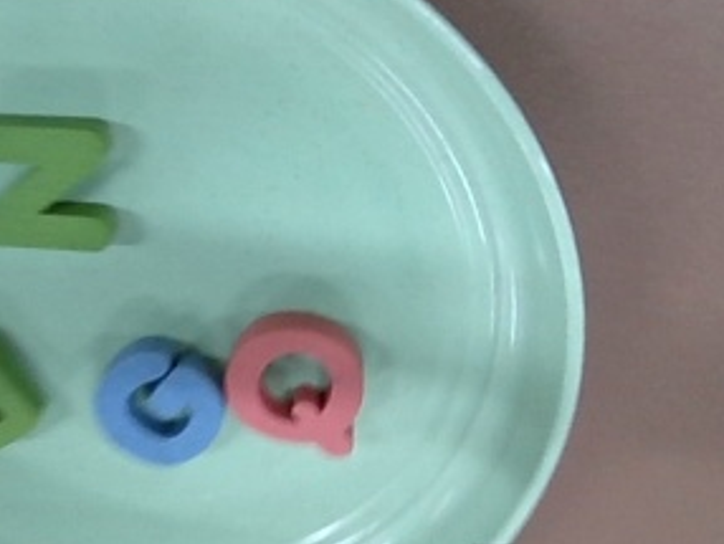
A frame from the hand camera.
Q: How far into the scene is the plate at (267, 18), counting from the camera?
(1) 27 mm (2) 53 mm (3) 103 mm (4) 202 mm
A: 4
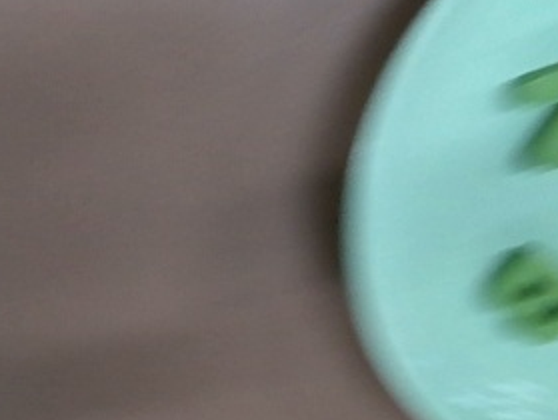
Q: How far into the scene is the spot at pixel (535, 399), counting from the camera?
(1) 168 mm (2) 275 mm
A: 2
